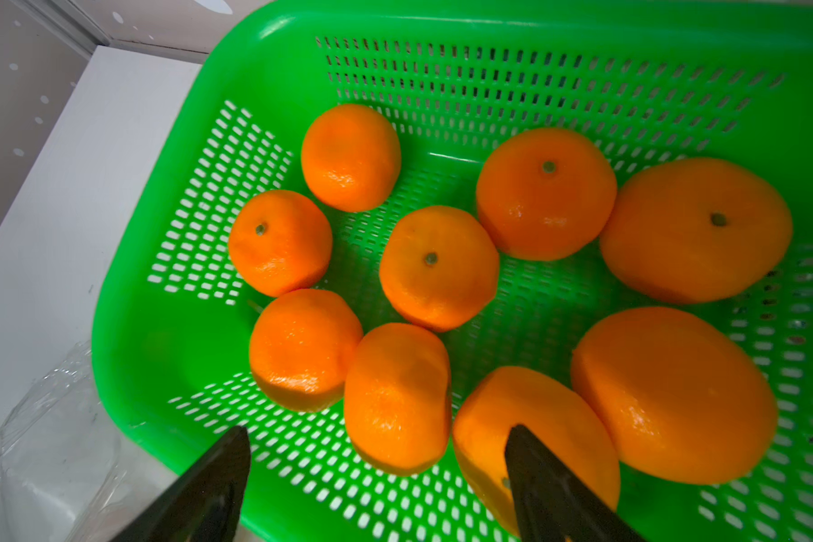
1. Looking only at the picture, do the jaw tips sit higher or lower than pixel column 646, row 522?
higher
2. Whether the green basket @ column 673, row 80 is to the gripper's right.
yes
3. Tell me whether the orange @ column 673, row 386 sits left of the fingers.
no
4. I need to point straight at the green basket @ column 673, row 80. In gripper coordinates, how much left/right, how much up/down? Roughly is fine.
right 14 centimetres and up 10 centimetres
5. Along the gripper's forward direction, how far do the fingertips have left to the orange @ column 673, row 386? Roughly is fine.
about 4 centimetres
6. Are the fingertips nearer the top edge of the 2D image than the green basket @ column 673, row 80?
no
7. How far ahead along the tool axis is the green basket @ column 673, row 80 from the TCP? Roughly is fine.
about 11 centimetres
